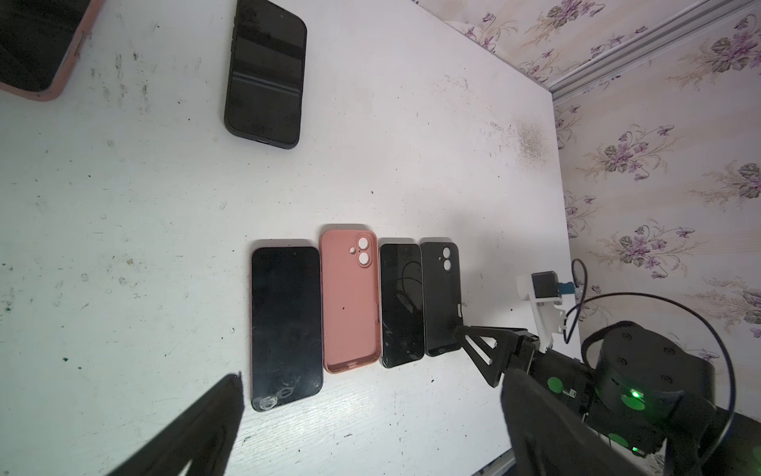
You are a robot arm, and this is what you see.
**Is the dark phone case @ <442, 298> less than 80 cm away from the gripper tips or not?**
yep

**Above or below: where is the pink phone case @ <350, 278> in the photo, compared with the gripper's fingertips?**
above

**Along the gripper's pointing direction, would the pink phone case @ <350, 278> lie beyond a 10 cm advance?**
yep

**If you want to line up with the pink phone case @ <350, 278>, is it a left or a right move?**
left

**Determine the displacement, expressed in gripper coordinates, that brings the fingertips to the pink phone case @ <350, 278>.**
left 2.7 cm, down 10.2 cm, forward 20.6 cm

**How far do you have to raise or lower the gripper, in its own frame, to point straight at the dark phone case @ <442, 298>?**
down 17.0 cm

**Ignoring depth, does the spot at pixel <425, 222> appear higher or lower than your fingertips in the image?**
higher

